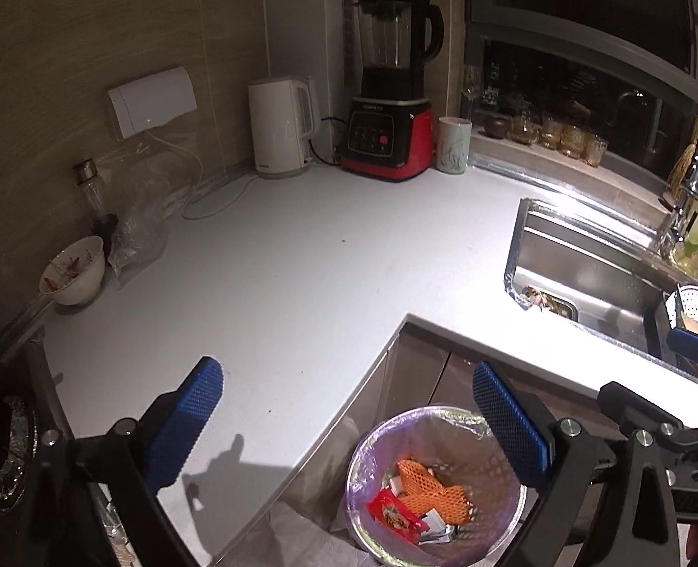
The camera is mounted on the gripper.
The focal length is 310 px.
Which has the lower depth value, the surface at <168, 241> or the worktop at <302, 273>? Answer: The worktop at <302, 273>.
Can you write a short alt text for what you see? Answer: A robot's gripper reaches over a mostly clear kitchen counter beside a sink and a lined bin.
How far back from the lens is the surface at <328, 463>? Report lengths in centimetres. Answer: 36.2 cm.
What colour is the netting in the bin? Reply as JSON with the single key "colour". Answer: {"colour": "orange"}
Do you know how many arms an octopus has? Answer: Eight arms
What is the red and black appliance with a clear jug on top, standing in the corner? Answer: It is a blender.
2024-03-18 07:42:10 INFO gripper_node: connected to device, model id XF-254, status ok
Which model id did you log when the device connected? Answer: The model id logged was XF-254.
